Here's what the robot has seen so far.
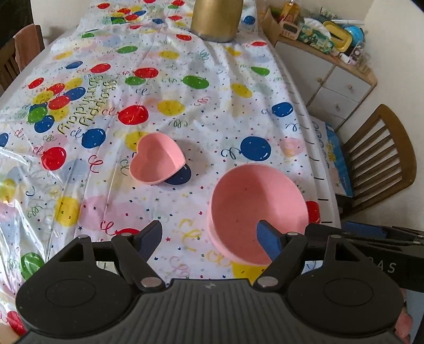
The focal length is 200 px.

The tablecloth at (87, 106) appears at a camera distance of 29 cm.
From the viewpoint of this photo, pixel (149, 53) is 39 cm away.
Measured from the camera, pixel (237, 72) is 40 cm away.
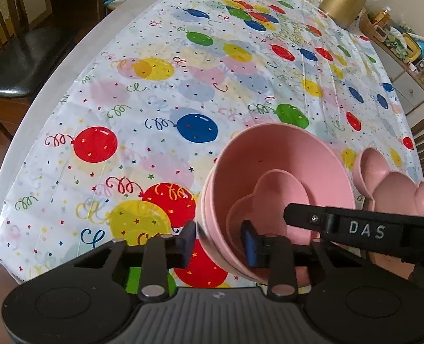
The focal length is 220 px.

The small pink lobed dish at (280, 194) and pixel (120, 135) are 16 cm apart.
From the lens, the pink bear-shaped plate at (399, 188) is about 24 cm away.
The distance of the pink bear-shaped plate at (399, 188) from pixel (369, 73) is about 42 cm.
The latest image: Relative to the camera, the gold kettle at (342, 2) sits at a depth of 50 cm.
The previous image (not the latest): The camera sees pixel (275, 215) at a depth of 24 cm.
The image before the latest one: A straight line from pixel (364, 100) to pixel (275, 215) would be 100 cm long.
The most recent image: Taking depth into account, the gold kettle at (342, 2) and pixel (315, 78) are 52 cm apart.
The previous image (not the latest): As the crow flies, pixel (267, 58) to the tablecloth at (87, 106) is 44 cm.
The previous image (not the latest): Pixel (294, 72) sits 68 cm from the camera.
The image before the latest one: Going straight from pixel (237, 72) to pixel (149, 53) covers 21 cm.
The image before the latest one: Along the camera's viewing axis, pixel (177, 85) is 34 cm out.
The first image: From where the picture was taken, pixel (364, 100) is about 75 cm away.
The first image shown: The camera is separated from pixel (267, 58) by 44 cm.
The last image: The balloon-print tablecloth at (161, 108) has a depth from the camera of 24 cm.
